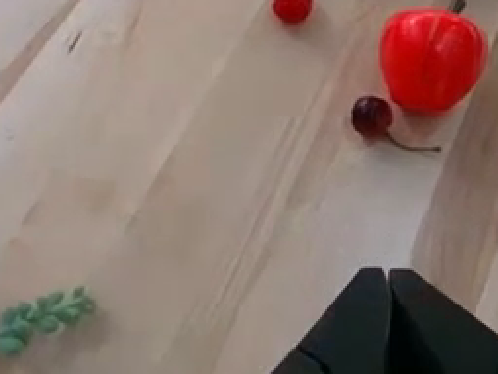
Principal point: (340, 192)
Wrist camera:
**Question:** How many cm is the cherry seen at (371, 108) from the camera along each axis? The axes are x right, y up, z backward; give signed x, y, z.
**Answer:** (1.7, 4.4, -34.0)

